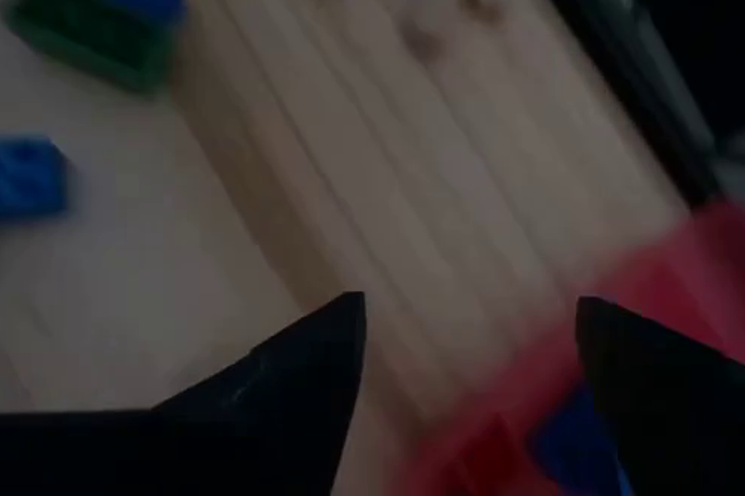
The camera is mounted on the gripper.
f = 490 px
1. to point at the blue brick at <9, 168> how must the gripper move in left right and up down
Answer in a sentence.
The in-plane displacement between the gripper axis and the blue brick at <9, 168> amounts to 7.6 inches left and 0.3 inches up.
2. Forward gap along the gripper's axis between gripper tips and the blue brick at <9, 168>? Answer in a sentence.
Measured along the approach axis, the fingertips are short of the blue brick at <9, 168> by 4.3 inches.
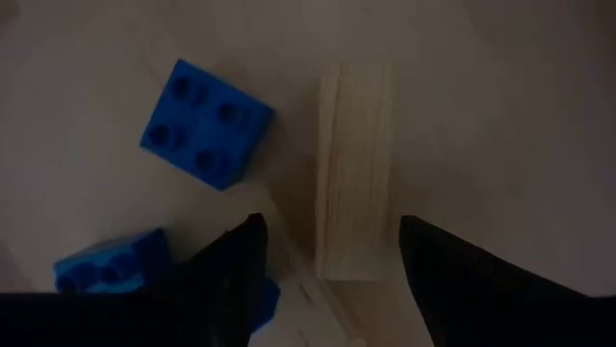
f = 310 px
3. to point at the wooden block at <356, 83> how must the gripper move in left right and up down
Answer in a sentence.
The in-plane displacement between the gripper axis and the wooden block at <356, 83> amounts to 0.2 inches right and 1.9 inches up.
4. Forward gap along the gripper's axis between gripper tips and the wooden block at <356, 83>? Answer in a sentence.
Measured along the approach axis, the fingertips are short of the wooden block at <356, 83> by 0.7 inches.
